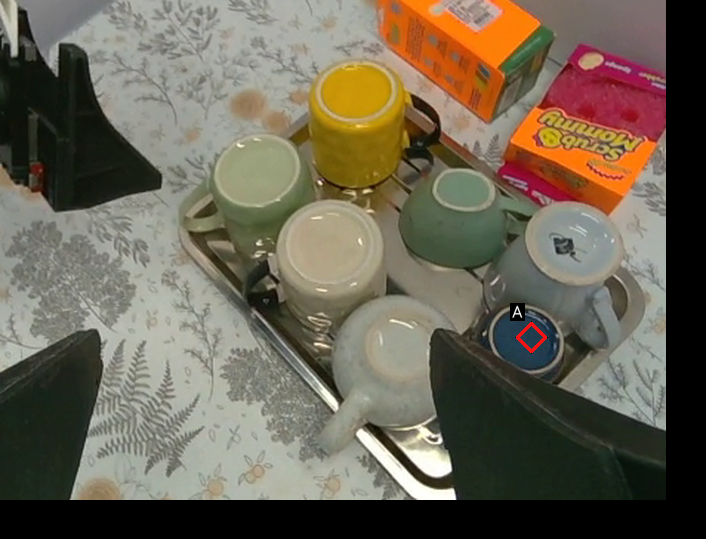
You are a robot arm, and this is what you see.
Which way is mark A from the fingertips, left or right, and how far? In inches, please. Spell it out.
right: seven inches
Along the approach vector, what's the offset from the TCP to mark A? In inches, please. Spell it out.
five inches
